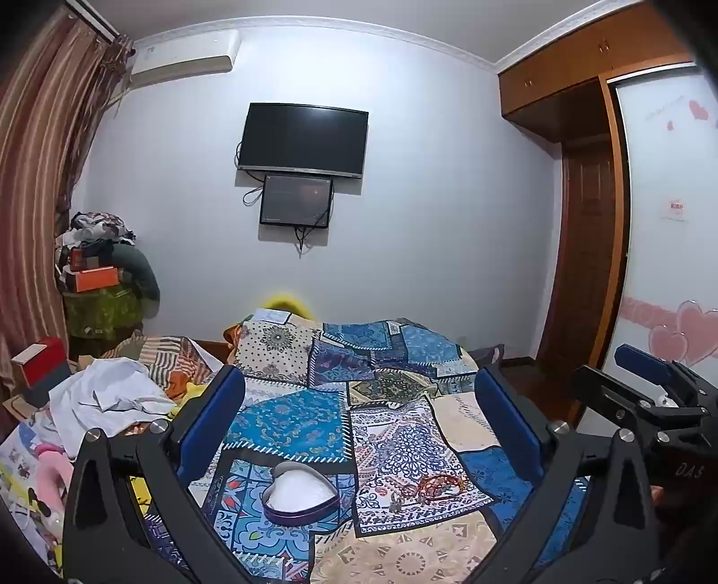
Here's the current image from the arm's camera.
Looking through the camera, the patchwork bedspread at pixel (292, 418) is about 0.5 m away.
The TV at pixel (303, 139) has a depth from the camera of 1.4 m.
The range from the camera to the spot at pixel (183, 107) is 1.3 m.
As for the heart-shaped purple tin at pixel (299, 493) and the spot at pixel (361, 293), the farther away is the spot at pixel (361, 293).
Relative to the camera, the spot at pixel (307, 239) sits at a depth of 1.6 m.
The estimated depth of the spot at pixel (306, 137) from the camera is 1.4 m.
